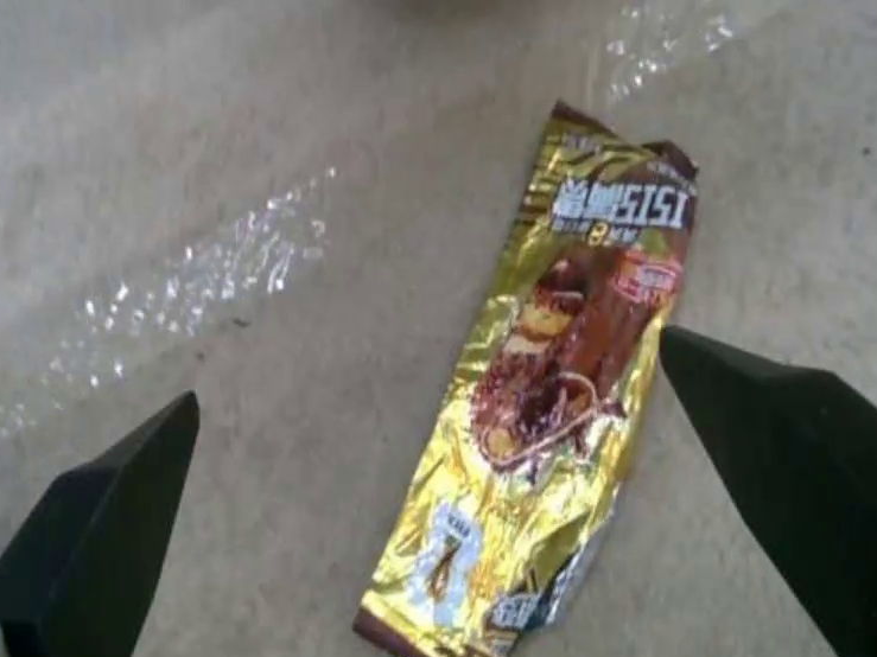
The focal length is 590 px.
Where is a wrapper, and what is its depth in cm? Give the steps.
Location: (545, 393)
Endpoints: (450, 381), (630, 451)
Span in the image = sqrt((630 - 450)^2 + (451 - 381)^2) = 193 px
Real span: about 7.4 cm
Distance from the camera = focal length * real span / span in the image = 590 * 7.4 / 193 = 22.6 cm
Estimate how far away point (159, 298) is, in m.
0.303
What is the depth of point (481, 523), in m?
0.224
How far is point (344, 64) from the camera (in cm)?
34.7
